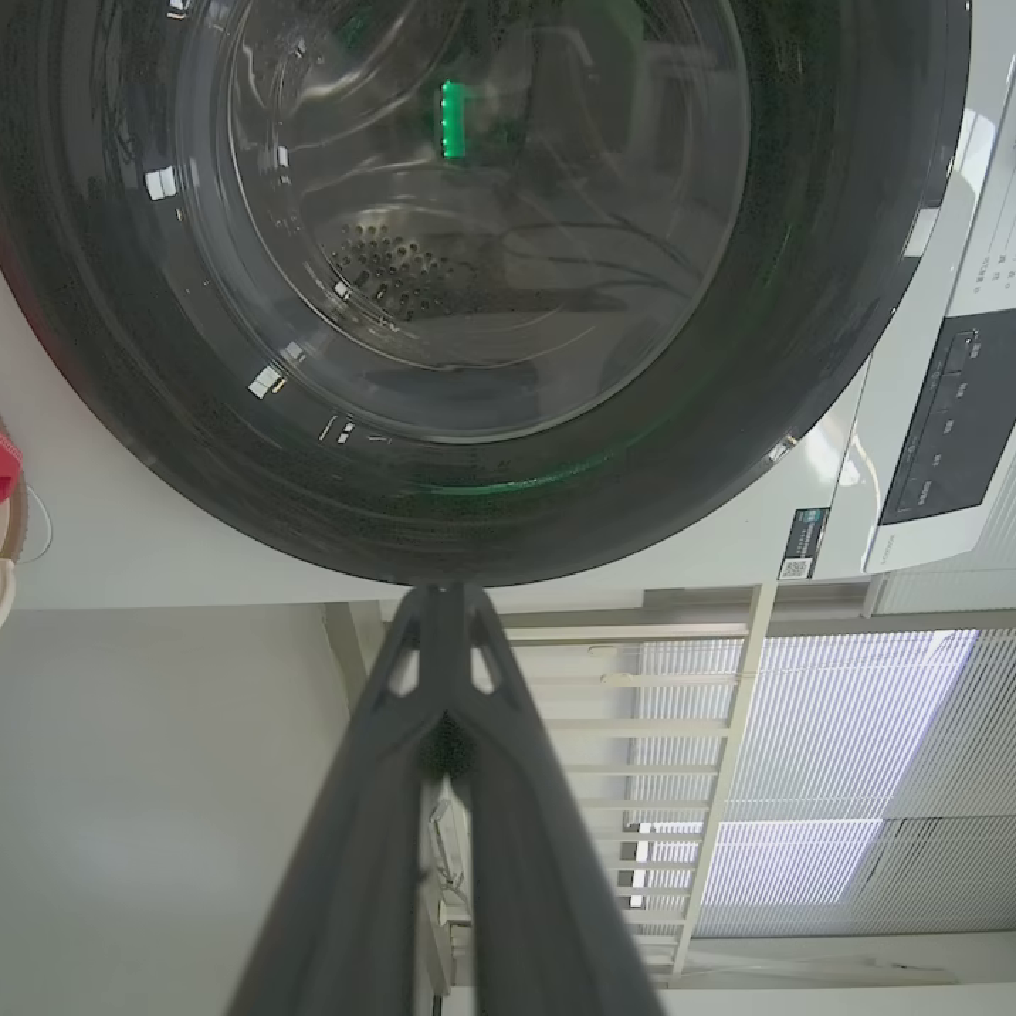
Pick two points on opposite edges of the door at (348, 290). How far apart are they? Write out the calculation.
Physical size ≈ 45.6 cm
Edges: (12, 290), (901, 290)
Size in the image = 901 - 12 = 889 px
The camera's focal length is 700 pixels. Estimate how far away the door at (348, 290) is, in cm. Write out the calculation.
Depth = focal length × physical size / size in the image = 700 × 45.6 / 889 = 35.9 cm
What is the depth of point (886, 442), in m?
0.445
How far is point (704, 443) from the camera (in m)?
0.399
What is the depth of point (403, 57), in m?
0.375
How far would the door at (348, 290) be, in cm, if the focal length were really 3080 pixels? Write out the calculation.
Depth = focal length × physical size / size in the image = 3080 × 45.6 / 889 = 158.0 cm
